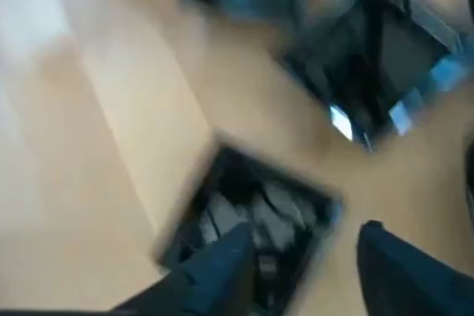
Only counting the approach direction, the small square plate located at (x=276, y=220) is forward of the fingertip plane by 0.05 metres.
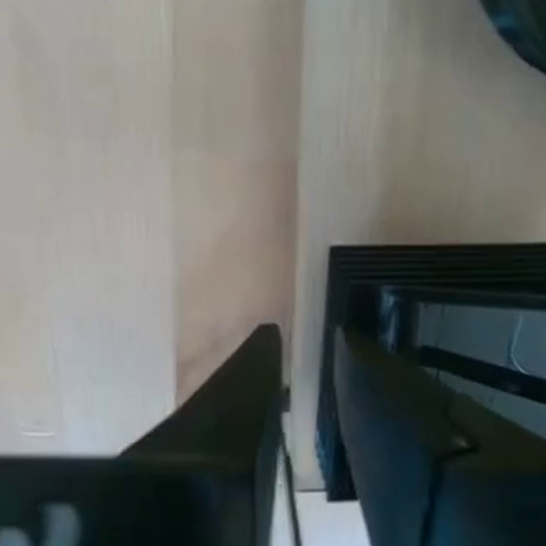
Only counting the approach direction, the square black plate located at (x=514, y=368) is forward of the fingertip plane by 0.01 metres.
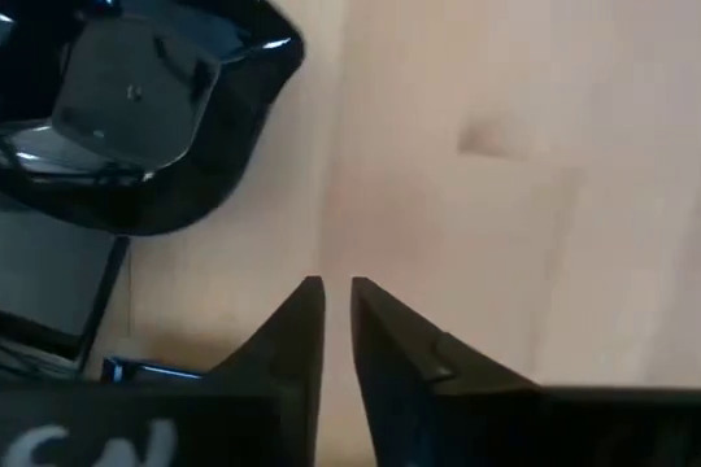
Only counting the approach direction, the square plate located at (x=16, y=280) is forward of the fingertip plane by 0.03 metres.
